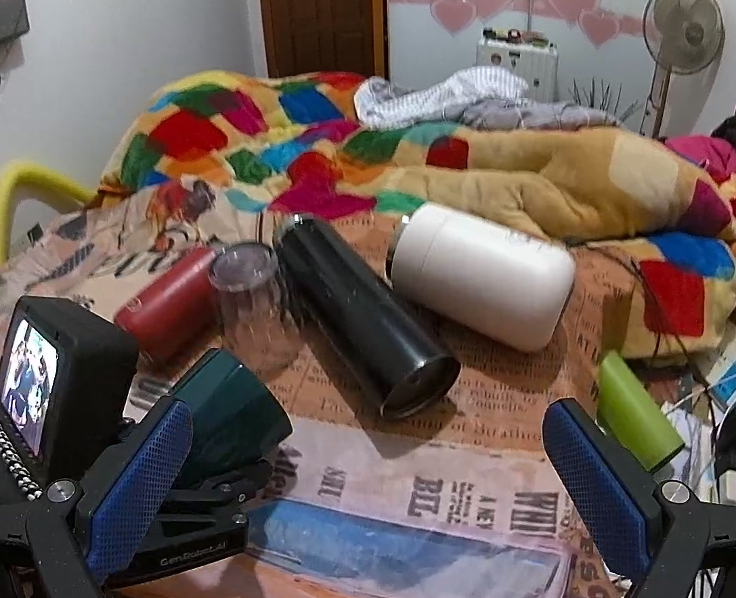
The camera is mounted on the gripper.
camera to point (491, 308) distance pls
A: 20 centimeters
B: 14 centimeters
C: 29 centimeters
Answer: C
how far away is point (433, 572) from point (202, 3)
A: 64 centimeters
B: 31 centimeters
C: 130 centimeters
D: 264 centimeters
Answer: D
Less than 100 centimeters between the lens and point (202, 3)?
A: Yes
B: No
Answer: B
What's the depth of point (328, 109) in this frame?
A: 303 centimeters
B: 99 centimeters
C: 209 centimeters
D: 144 centimeters
Answer: B
